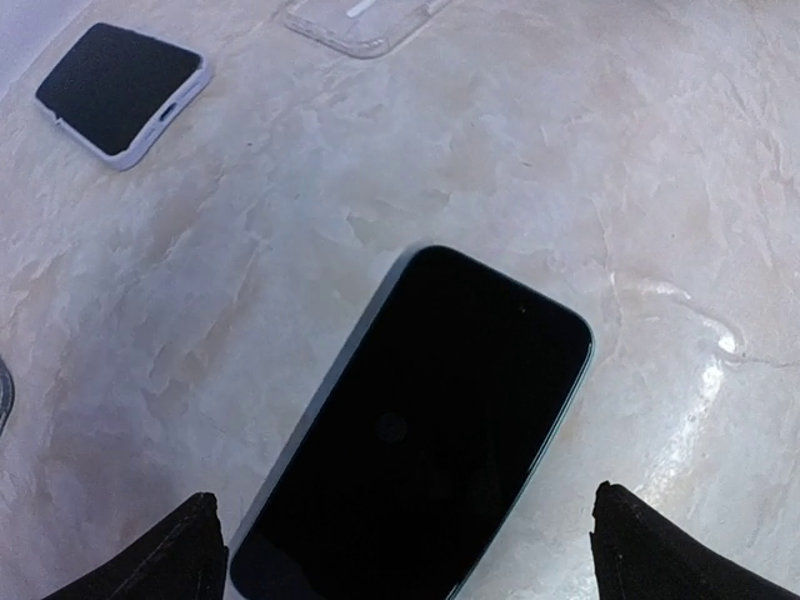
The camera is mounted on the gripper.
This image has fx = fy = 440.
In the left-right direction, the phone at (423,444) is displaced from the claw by 6 millimetres to the right.
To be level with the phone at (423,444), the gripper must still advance 40 millimetres.
